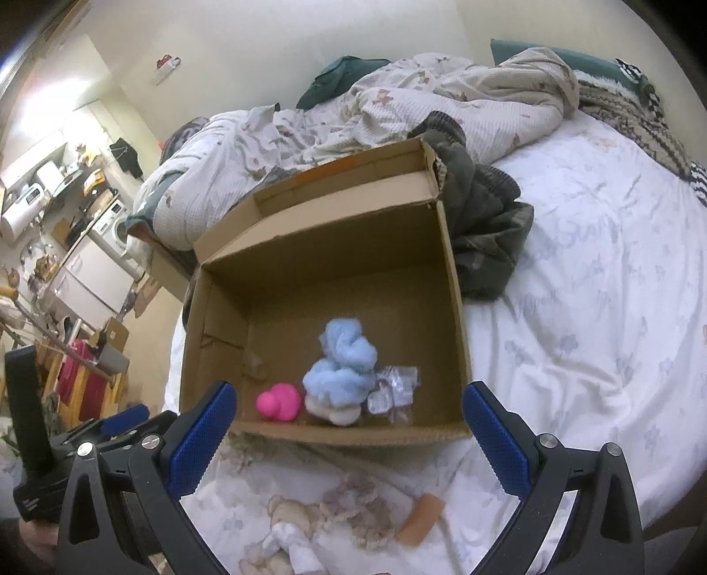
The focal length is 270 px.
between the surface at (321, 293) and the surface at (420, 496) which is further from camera The surface at (321, 293).
